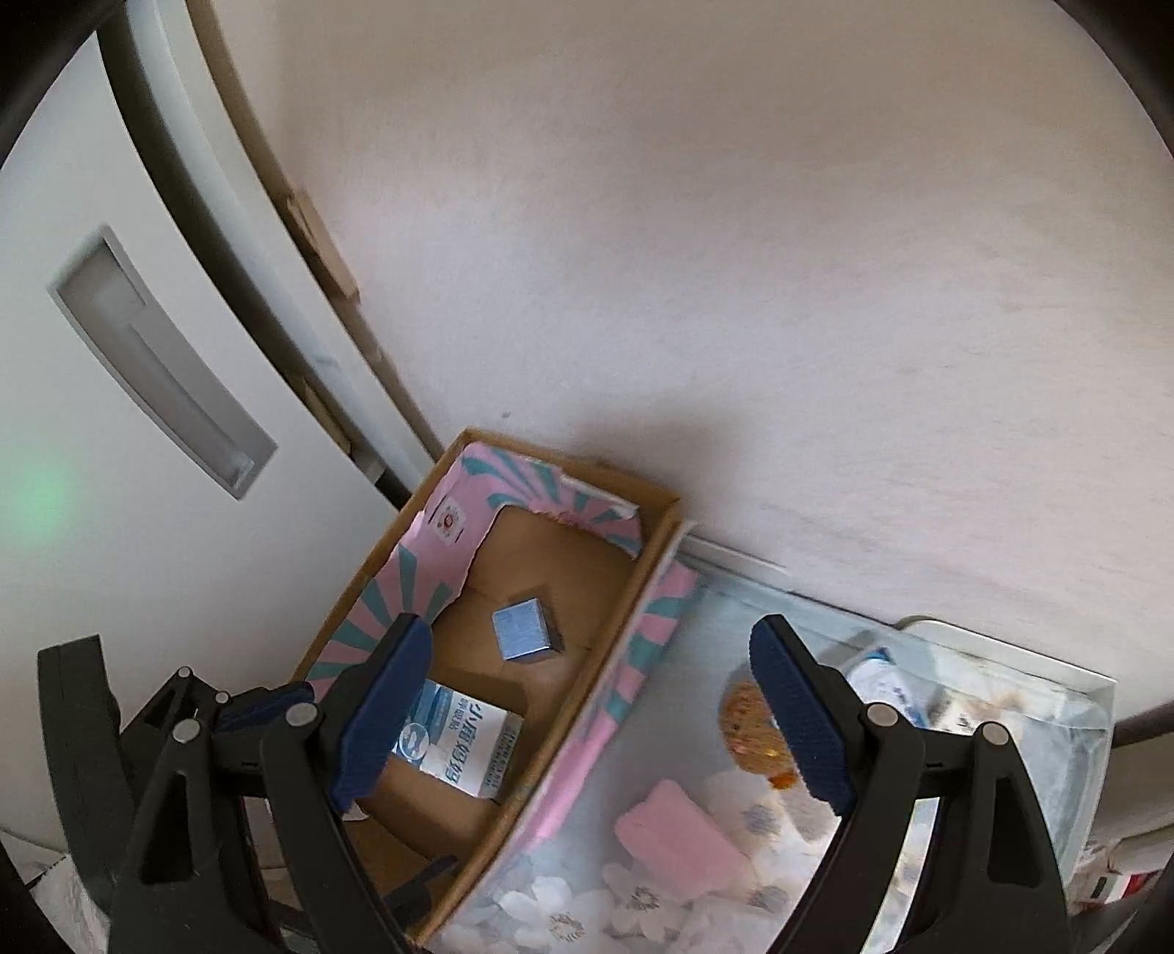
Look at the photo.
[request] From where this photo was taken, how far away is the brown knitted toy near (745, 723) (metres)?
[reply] Somewhere near 0.240 metres.
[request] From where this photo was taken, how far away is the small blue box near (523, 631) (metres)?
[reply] Somewhere near 0.298 metres.
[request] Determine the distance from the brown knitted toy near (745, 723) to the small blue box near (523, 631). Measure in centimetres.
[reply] It comes to 15.8 centimetres.
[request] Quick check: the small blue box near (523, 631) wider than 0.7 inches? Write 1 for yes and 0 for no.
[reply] 1
